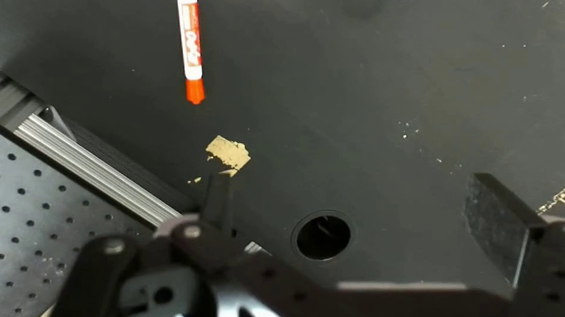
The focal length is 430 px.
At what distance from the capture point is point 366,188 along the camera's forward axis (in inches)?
22.64

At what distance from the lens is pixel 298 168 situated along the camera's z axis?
0.54 metres

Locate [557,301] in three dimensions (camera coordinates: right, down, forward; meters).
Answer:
(0.052, 0.027, 0.087)

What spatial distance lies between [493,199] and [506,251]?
16 mm

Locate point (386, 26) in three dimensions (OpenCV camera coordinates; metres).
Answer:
(0.114, -0.145, 0.478)

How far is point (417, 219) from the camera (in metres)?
0.62

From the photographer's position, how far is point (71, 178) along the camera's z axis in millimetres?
394

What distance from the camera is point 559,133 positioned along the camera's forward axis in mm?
587

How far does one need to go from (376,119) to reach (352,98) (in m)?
0.04

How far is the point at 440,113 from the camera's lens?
21.34 inches

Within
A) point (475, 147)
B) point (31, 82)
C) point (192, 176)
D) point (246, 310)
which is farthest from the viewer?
point (475, 147)

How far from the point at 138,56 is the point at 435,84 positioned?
1.116ft

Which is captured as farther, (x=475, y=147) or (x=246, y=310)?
(x=475, y=147)

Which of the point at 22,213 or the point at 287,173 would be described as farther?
the point at 287,173

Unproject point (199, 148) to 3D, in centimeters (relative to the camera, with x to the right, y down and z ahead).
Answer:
(-9.7, -1.2, 50.3)

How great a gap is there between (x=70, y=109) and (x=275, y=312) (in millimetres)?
440

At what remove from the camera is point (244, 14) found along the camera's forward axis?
1.449ft

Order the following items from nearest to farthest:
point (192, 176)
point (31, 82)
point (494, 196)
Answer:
point (494, 196) → point (31, 82) → point (192, 176)

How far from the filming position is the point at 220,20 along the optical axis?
17.30 inches

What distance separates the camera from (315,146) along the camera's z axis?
1.745 feet

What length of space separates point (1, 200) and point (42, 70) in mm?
134

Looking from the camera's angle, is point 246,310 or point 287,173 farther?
point 287,173

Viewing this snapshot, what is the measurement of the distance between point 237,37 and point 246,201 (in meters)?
0.21
